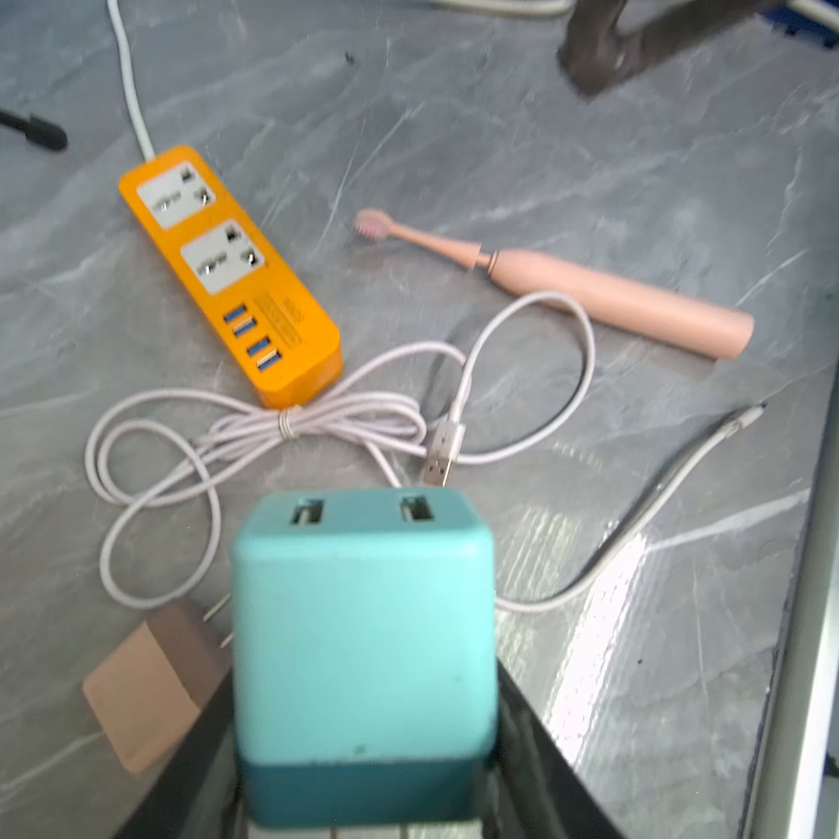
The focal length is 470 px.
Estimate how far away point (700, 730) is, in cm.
20.1
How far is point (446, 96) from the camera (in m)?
0.337
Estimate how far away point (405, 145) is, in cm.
32.0
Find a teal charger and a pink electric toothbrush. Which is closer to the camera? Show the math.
Teal charger: pixel (366, 706), depth ≈ 6.7 cm
Pink electric toothbrush: pixel (712, 330), depth ≈ 24.7 cm
Depths: 6.7 < 24.7
Answer: teal charger
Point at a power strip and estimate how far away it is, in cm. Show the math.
Pixel: (278, 333)
Endpoints: (195, 302), (274, 249)
Span in pixels = sqrt((274 - 195)^2 + (302 - 249)^2) = 95 px
Physical span ≈ 4.8 cm
Distance from the camera = focal length * physical span / span in pixels = 470 * 4.8 / 95 = 23.7 cm
